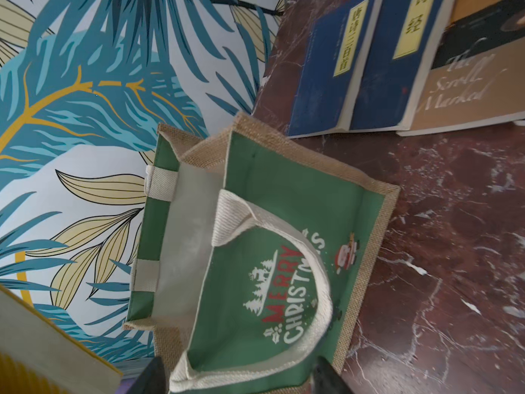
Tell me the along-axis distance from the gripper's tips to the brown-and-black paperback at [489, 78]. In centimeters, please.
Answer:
Approx. 20.7 centimeters
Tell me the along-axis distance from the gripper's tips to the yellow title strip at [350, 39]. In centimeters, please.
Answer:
Approx. 37.5 centimeters
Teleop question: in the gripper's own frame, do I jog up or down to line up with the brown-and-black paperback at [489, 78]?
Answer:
Up
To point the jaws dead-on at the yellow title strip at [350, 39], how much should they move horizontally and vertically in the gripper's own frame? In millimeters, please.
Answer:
161 millimeters right; 144 millimeters up
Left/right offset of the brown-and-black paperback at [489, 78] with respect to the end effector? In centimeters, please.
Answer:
23.3 centimeters right
